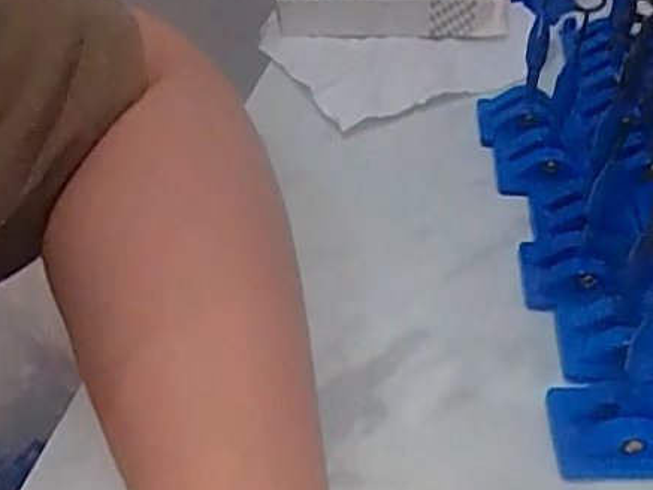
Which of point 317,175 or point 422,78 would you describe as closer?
point 317,175

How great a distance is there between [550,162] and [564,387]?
0.117 metres

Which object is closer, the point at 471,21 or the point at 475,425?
the point at 475,425

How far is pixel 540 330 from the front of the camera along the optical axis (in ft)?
1.014

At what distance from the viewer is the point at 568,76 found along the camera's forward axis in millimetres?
420

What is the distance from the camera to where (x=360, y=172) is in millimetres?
386

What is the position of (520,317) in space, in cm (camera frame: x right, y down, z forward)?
(7.5, 2.8, 31.6)

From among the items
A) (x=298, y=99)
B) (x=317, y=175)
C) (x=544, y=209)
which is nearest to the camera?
(x=544, y=209)

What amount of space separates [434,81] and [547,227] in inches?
4.84

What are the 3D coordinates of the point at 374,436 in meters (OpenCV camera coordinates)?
(0.016, 0.065, 0.279)

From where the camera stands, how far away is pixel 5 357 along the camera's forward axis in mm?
822

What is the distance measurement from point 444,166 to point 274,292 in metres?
0.147

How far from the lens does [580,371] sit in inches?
11.35

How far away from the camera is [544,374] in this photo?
0.293m

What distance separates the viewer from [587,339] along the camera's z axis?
296 millimetres

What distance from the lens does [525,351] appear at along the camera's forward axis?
11.93 inches

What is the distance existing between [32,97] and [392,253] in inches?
5.86

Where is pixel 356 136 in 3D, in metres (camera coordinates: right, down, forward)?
(0.014, -0.052, 0.400)

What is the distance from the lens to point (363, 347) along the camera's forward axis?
1.013 ft

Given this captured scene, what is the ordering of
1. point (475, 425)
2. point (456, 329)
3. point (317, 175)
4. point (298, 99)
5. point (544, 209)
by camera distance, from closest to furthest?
point (475, 425) → point (456, 329) → point (544, 209) → point (317, 175) → point (298, 99)

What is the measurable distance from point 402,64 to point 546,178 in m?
0.119

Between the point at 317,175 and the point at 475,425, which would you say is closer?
the point at 475,425

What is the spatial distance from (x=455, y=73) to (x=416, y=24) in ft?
0.139
